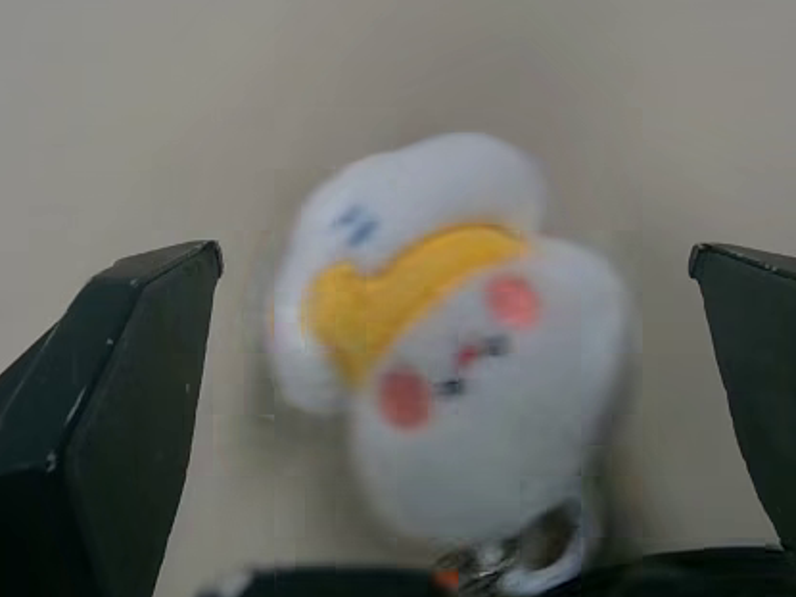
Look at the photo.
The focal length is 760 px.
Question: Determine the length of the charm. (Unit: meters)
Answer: Approximately 0.072 m.

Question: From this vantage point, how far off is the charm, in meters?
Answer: Roughly 0.108 m.

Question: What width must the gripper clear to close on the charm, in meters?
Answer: Somewhere near 0.051 m.

